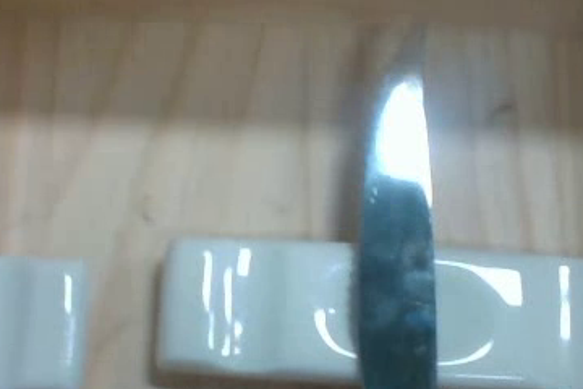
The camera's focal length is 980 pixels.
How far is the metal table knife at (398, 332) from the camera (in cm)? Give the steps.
Real span ≈ 1.7 cm
Opposite edges: (358, 334), (434, 332)
Apparent span = √((434 - 358)² + (334 - 332)²) = 76 px
Depth = focal length · real span / apparent span = 980 · 1.7 / 76 = 21.9 cm
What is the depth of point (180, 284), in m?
0.22
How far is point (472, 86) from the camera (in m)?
0.25
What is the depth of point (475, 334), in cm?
21.8
